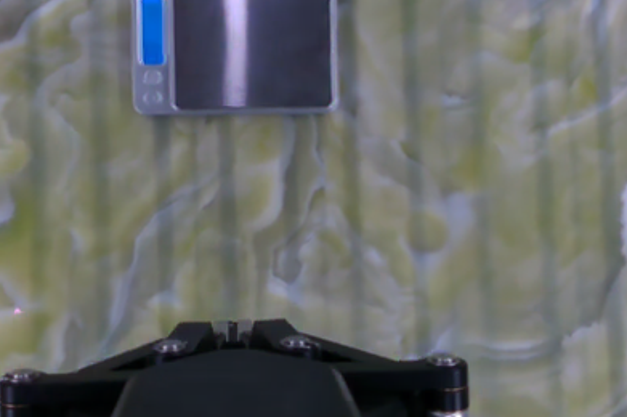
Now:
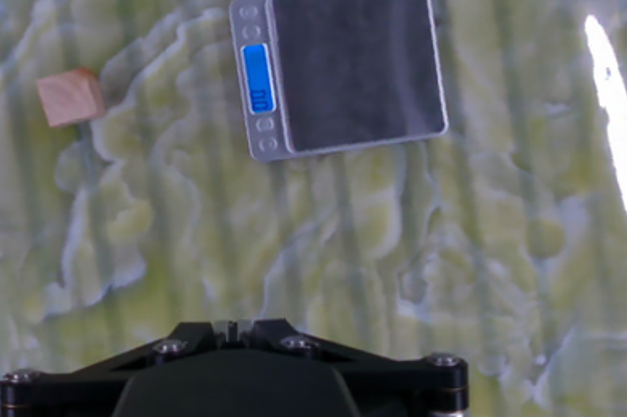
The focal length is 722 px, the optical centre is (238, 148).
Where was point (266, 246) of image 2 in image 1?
[141, 204]
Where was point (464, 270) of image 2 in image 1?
[340, 254]
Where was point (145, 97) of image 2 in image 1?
[37, 35]
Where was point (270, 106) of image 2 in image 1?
[160, 60]
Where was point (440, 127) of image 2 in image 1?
[327, 101]
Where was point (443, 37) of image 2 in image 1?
[346, 16]
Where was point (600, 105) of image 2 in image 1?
[498, 103]
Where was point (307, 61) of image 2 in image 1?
[202, 19]
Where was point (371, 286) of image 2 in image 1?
[243, 259]
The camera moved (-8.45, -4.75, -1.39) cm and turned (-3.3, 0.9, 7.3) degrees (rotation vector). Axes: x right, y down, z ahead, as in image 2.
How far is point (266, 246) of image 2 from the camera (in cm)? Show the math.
Same point in image 1: (141, 204)
Lens distortion: small
Without the rotation = (141, 204) rotated by (3.3, -0.9, -7.3) degrees = (135, 175)
Disparity in x = 135 − 266 = -131 px
Pixels from centre = 135 − 238 = -103 px
Depth = (focal length × move right − pixels from centre × move ahead) ÷ disparity = (722 × (-8.45) − (-103) × (-1.39)) ÷ (-131) = (-6100.9 − 143.17) ÷ (-131) = -6244.07 ÷ (-131) = 47.7 cm
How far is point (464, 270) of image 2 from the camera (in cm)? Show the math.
Same point in image 1: (340, 254)
Lens distortion: small
Without the rotation = (340, 254) rotated by (3.3, -0.9, -7.3) degrees = (338, 199)
Disparity in x = 338 − 464 = -126 px
Pixels from centre = 338 − 238 = 100 px
Depth = (focal length × move right − pixels from centre × move ahead) ÷ disparity = (722 × (-8.45) − 100 × (-1.39)) ÷ (-126) = (-6100.9 − (-139)) ÷ (-126) = -5961.9 ÷ (-126) = 47.3 cm
